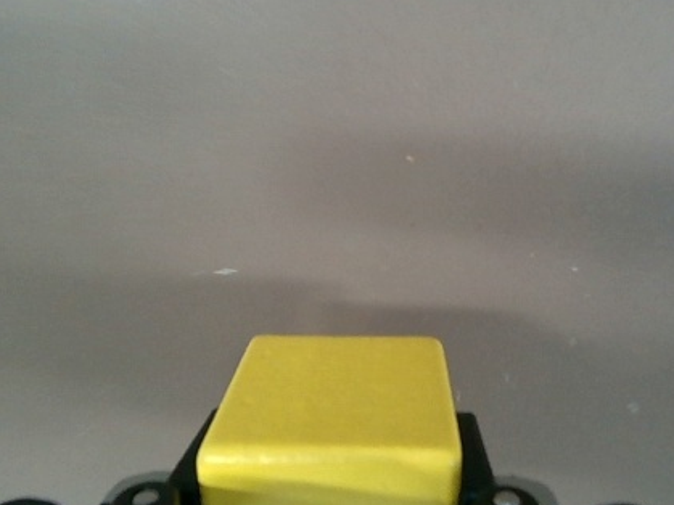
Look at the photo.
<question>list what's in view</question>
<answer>yellow block-like part, black gripper parts, grey surface, pale specks</answer>
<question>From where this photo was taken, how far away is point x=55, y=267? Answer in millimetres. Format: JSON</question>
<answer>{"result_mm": 217}</answer>
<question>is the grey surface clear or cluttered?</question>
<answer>mostly clear, a few small specks</answer>
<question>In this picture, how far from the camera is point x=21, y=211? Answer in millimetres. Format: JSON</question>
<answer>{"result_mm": 211}</answer>
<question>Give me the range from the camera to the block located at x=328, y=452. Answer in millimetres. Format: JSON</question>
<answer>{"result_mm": 122}</answer>
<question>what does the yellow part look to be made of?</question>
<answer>smooth, slightly shiny plastic, or painted</answer>
